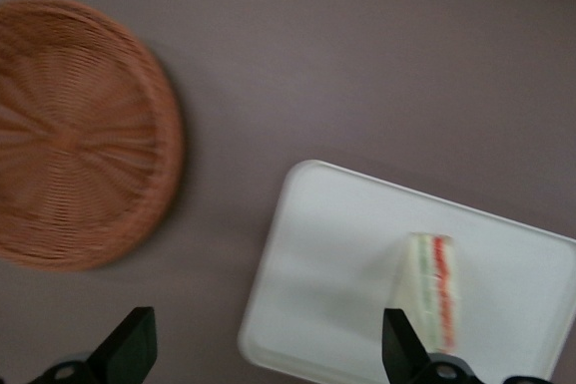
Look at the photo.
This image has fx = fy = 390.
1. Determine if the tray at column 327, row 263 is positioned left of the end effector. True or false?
false
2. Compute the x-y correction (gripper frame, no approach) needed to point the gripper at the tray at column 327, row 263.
right by 4.6 cm / down by 8.8 cm
